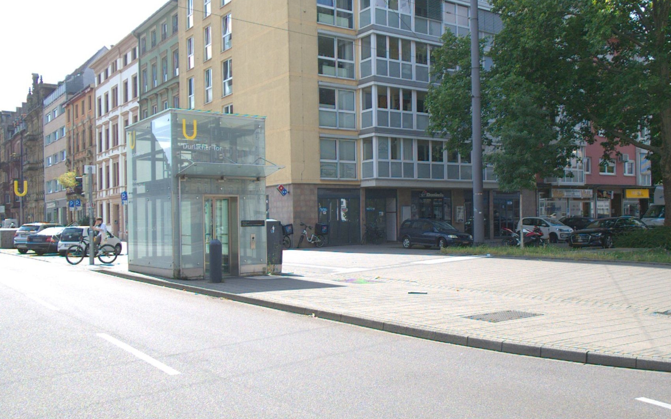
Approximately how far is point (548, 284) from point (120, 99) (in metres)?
51.4

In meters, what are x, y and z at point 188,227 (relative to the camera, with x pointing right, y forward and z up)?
(-3.86, 16.72, -0.45)

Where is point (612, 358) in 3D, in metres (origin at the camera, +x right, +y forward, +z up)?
(3.08, 7.02, -1.58)

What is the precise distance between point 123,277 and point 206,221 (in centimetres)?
327

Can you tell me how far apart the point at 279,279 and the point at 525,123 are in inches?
459

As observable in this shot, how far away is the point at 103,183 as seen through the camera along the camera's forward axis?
209ft

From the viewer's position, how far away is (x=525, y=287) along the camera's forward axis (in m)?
14.1

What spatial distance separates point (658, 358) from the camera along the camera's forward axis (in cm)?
699

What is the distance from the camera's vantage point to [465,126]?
96.5 feet

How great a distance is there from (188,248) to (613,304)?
1033cm

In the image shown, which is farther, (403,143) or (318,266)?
(403,143)

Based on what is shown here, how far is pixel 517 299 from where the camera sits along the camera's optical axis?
12.6 m

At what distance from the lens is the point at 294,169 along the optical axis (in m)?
33.6

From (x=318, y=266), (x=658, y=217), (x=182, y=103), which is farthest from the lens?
(x=182, y=103)

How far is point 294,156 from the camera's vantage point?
110 ft

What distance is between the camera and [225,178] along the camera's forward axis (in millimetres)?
17115

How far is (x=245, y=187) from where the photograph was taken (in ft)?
58.0

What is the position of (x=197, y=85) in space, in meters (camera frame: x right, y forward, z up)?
(-9.41, 43.44, 8.10)

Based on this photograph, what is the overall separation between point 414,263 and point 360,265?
69.1 inches

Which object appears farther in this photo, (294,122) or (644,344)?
(294,122)

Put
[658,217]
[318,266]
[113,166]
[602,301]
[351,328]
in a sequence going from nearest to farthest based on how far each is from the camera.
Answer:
[351,328], [602,301], [318,266], [658,217], [113,166]

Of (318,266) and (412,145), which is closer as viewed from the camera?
(318,266)

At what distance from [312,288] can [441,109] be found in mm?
16506
